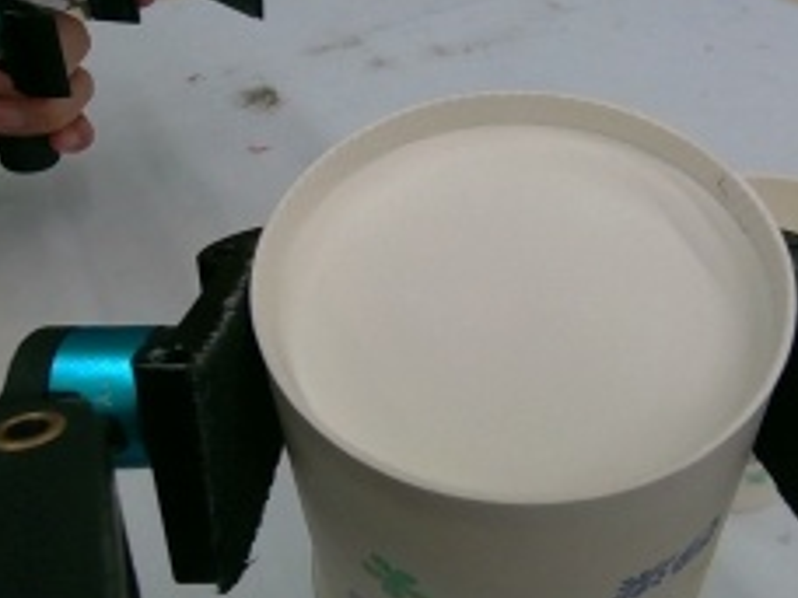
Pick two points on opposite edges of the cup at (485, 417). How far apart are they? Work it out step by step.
Real size ≈ 5.0 cm
Opposite edges: (281, 417), (761, 417)
Apparent size = 761 − 281 = 480 px
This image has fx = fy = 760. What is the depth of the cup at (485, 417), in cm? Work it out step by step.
Distance = focal length × real size / apparent size = 760 × 5.0 / 480 = 7.9 cm
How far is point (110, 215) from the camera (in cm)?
35.3
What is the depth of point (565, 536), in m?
0.074
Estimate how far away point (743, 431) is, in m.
0.078
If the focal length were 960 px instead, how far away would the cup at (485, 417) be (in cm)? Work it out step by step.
Distance = focal length × real size / apparent size = 960 × 5.0 / 480 = 10.0 cm
